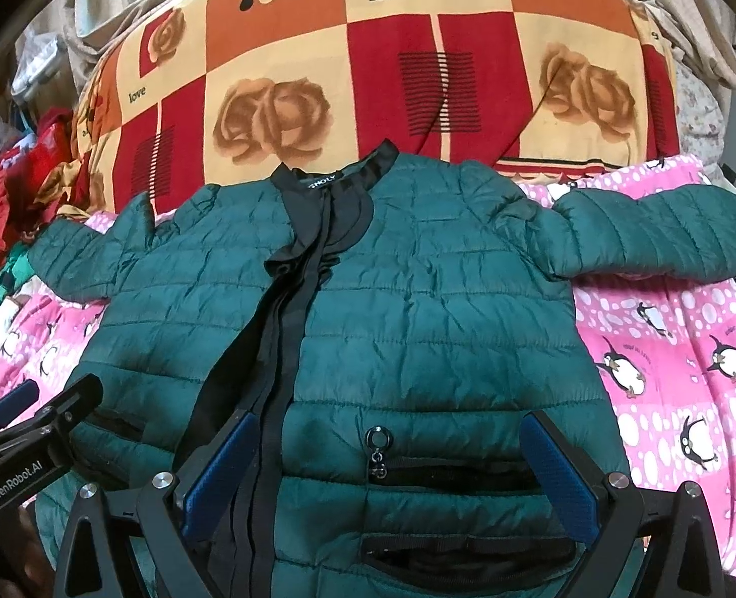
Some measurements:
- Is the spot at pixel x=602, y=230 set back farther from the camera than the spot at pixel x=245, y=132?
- no
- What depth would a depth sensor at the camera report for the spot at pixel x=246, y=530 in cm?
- The camera is separated from the spot at pixel x=246, y=530 by 11.7 cm.
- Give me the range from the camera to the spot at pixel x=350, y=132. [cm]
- Measured from the camera, the spot at pixel x=350, y=132 is 39.7 cm away.
